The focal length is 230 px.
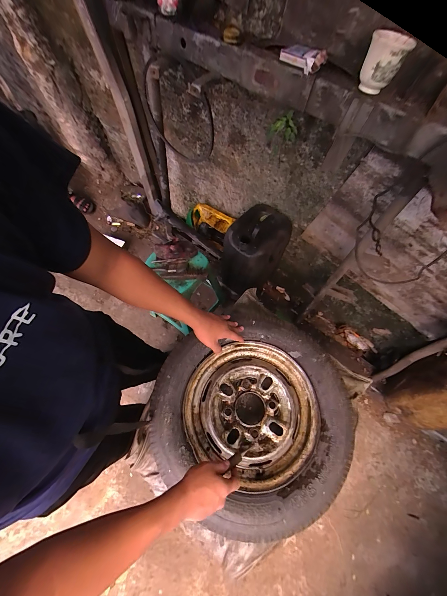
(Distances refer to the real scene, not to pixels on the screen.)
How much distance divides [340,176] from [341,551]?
4.654 feet

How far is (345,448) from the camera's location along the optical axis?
0.538m

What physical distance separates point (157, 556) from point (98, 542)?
3.216 feet

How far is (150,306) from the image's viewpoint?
0.461 meters

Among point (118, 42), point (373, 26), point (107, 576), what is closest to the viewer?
point (107, 576)

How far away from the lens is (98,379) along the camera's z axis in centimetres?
36.4

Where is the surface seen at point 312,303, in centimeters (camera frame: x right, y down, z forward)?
(39.0, 2.5, 102.7)

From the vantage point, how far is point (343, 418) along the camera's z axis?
1.829 feet

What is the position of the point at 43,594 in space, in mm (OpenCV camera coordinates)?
(-187, 308, 244)

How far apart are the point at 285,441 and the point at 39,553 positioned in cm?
46.0

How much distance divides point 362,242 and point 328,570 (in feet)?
4.087

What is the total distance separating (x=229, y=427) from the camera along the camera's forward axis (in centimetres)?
57.7

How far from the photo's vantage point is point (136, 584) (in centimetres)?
90.4

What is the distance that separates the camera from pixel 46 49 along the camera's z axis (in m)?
1.032

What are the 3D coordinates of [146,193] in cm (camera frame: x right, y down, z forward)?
(-48.9, -67.0, 150.0)

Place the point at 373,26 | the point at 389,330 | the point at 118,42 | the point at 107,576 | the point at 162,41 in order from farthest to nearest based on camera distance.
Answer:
the point at 389,330
the point at 118,42
the point at 162,41
the point at 373,26
the point at 107,576

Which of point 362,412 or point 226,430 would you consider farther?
point 362,412

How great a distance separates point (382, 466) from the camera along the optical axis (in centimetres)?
106.0

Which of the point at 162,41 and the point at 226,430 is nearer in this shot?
the point at 226,430

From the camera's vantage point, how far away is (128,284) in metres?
0.415

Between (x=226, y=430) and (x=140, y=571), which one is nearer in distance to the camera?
(x=226, y=430)

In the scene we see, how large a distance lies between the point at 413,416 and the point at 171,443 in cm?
97.9

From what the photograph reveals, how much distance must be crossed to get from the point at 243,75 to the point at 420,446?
1.587m
